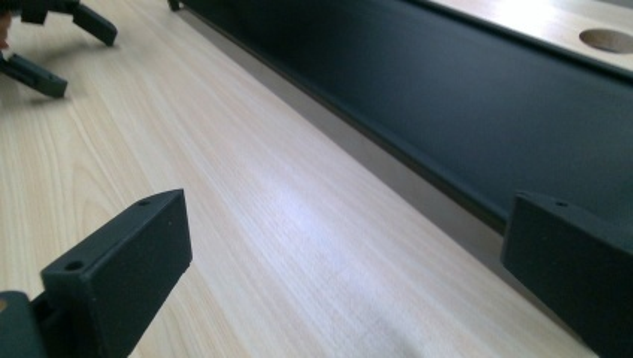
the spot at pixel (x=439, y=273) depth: 163 millimetres
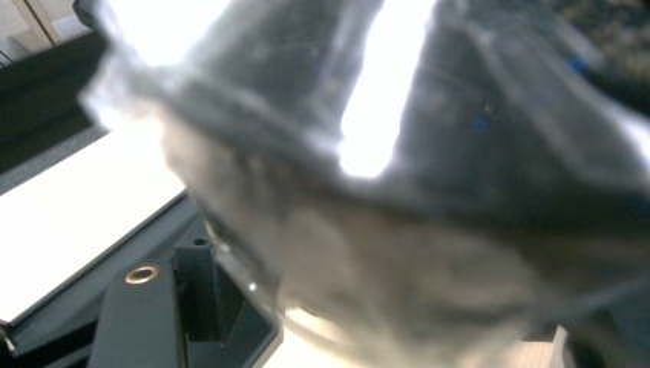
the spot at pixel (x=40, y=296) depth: 352 millimetres
